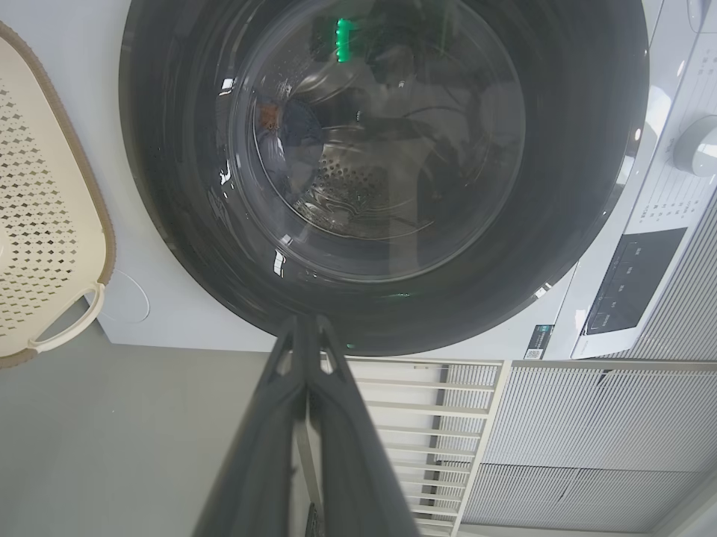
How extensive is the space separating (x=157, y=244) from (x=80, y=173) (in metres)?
0.120

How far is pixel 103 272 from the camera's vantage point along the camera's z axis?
41.0 cm

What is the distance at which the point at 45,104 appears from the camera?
33.5cm

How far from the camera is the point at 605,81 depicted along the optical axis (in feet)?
0.981

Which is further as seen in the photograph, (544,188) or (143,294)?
(143,294)

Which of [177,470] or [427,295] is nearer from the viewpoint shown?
[427,295]

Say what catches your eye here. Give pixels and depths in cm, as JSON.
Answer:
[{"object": "clothes", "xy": [287, 127], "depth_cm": 38.6}, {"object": "white knob", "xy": [709, 144], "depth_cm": 32.6}]

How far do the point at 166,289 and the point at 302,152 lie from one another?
278 millimetres

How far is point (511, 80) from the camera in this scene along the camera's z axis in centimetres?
34.3

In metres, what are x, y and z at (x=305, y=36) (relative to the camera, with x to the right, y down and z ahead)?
(-0.048, -0.215, 0.327)

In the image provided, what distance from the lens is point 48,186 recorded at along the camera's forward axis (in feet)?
1.252

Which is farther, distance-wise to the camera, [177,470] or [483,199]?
[177,470]

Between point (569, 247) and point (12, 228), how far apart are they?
622 mm

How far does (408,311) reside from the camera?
430 mm

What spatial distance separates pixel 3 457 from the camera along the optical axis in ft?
1.283

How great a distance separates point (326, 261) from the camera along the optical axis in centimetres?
43.8

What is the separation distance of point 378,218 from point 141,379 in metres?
0.579

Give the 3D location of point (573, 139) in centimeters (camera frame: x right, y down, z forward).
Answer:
(18.5, -11.1, 32.9)
